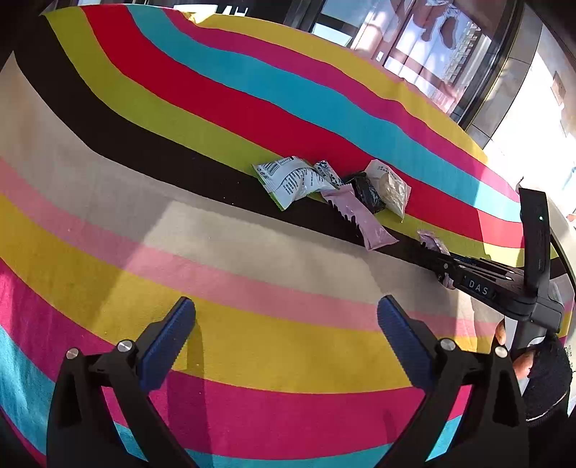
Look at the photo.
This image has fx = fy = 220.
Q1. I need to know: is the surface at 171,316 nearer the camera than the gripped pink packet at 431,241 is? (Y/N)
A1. Y.

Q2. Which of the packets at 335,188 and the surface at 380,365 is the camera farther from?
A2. The packets at 335,188.

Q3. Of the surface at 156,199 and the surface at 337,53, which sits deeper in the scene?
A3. The surface at 337,53.

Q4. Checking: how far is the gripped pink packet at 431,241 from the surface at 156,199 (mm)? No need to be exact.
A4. 285 millimeters.

